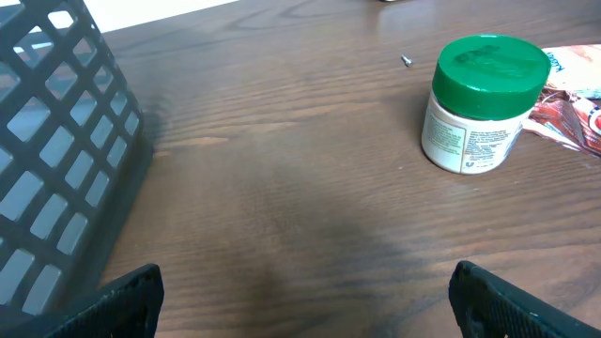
[INFO] pixel 180,284 distance from lens: 218 mm
[INFO] closer to camera (pixel 132,32 vs pixel 363,130): Pixel 363,130
[INFO] extra camera distance pixel 144,191 compared to pixel 488,130: 78 mm
[INFO] viewer distance to pixel 39,276: 173 mm
[INFO] depth of pixel 509,301: 67 mm
